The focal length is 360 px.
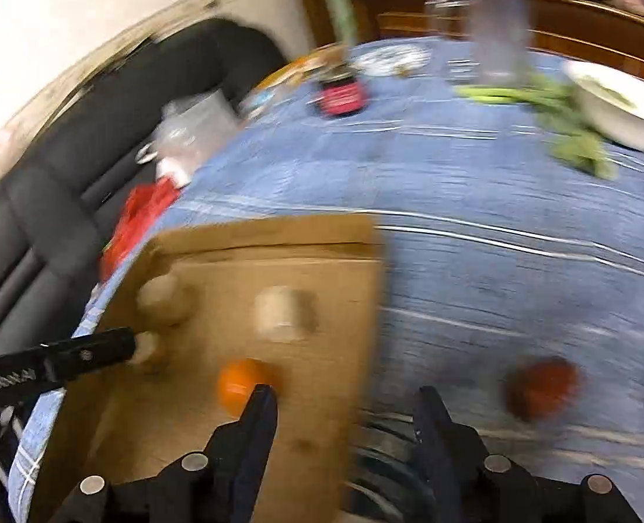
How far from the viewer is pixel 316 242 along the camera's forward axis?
25.5cm

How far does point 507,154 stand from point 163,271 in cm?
33.4

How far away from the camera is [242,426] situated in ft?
0.288

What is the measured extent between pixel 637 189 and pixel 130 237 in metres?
0.786

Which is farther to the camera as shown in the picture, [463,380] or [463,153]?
[463,153]

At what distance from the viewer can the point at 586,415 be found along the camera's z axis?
14.2 cm

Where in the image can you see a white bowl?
(631,110)

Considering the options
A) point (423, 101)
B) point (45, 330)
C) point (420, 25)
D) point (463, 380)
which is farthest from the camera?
point (420, 25)

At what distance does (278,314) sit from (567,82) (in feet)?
1.446

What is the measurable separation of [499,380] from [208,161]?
38.8 cm

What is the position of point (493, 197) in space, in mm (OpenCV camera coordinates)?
(137, -54, 263)

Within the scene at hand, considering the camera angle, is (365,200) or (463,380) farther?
(365,200)

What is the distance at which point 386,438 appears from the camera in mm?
170

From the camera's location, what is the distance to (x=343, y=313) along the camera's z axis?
0.756 feet

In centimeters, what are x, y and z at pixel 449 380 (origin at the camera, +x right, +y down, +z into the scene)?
(7.1, 6.5, 18.3)

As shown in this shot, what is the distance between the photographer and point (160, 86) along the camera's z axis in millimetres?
959

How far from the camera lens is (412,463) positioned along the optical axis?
0.518 ft

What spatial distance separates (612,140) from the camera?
10.82 inches
